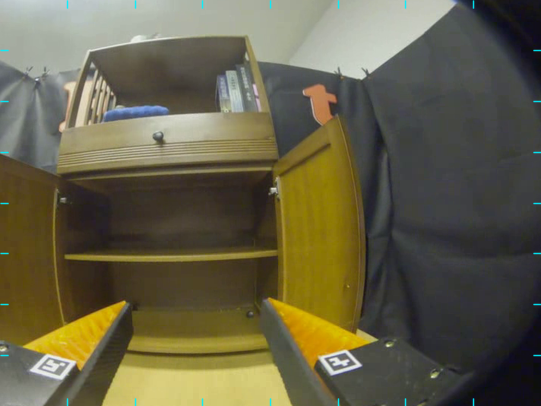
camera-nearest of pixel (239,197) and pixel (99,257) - Pixel (99,257).
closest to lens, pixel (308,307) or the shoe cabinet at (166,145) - Pixel (308,307).
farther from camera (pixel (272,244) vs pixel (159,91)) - Pixel (159,91).
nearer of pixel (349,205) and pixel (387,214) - Pixel (349,205).
